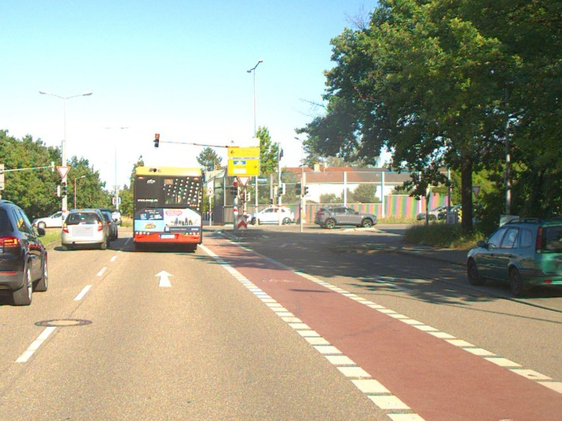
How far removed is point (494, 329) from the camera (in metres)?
12.5

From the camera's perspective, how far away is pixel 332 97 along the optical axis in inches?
1427

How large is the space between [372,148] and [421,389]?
31954 millimetres

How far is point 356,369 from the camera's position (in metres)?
8.84

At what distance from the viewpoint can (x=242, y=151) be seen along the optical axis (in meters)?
55.3

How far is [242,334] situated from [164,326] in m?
1.18

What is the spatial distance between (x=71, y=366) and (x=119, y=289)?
334 inches

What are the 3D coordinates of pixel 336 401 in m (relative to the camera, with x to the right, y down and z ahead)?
(0.46, 1.51, 7.39)

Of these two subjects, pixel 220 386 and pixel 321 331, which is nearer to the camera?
pixel 220 386

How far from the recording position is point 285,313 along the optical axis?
13.8 metres

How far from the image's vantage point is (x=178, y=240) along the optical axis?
31.9m

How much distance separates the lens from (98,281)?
19.1 metres

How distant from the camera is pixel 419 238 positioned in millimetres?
38866

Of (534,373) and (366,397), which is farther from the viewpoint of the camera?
(534,373)

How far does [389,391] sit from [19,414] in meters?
3.19

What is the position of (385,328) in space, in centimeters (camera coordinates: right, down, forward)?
(141, 153, 1223)

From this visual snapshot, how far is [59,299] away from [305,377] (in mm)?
8001

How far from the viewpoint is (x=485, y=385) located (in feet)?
27.1

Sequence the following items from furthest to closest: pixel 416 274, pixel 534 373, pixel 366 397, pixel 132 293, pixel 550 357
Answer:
pixel 416 274
pixel 132 293
pixel 550 357
pixel 534 373
pixel 366 397

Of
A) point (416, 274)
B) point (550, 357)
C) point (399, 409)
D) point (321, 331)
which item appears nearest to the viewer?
point (399, 409)

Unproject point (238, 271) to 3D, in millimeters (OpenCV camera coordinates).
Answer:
(-1102, 1542, 23168)

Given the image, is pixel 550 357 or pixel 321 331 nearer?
pixel 550 357

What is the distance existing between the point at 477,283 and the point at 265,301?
6.55m
